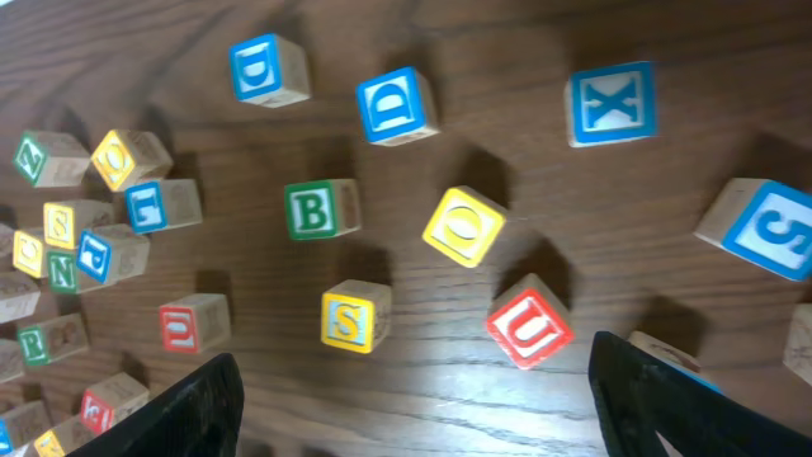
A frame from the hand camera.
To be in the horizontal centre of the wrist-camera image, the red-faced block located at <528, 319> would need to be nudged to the left.
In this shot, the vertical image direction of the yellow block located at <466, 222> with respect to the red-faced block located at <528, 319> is up.
